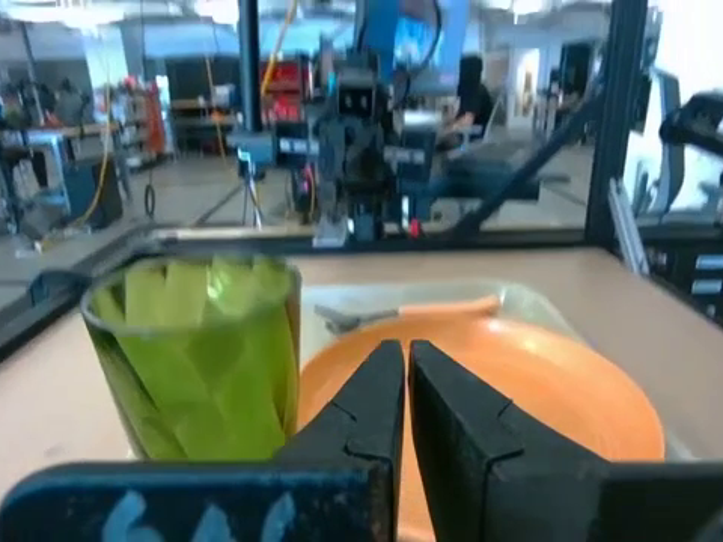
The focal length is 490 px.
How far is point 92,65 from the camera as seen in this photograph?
4.136 meters

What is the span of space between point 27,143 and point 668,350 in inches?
184.83

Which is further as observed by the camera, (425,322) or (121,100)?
(121,100)

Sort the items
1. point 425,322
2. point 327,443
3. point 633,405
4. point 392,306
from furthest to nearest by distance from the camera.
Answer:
point 392,306 → point 425,322 → point 633,405 → point 327,443

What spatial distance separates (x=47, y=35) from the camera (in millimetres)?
3978

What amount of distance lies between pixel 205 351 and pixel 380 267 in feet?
1.811

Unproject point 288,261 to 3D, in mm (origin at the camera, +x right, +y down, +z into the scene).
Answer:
(-116, -15, 774)

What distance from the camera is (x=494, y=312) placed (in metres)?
0.557

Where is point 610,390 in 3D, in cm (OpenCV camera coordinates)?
(18.2, 8.8, 35.4)

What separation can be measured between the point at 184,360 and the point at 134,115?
4.782 meters

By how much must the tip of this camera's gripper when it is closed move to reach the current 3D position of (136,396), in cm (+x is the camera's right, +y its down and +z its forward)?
(-9.8, 2.9, 8.0)

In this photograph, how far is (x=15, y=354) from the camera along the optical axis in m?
0.504

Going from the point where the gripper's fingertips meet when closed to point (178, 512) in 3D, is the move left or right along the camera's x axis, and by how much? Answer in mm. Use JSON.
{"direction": "left", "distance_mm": 23}

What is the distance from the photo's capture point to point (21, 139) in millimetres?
3898

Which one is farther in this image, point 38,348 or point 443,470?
point 38,348

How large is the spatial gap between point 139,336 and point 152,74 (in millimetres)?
4807

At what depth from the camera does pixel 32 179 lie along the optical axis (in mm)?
4104

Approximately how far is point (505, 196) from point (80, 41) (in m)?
4.560

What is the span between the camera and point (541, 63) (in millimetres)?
3241

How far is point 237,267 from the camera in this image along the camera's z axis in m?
0.248

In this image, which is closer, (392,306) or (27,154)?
(392,306)

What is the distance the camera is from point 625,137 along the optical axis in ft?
2.398

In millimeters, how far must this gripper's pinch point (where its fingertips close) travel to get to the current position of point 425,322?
349

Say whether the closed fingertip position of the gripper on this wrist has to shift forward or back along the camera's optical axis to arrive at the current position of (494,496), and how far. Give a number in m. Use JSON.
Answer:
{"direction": "back", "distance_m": 0.054}

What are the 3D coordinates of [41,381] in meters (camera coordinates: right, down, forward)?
(-0.299, 0.103, 0.450)

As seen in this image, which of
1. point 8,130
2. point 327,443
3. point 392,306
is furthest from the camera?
point 8,130

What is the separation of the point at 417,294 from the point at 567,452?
1.818 ft
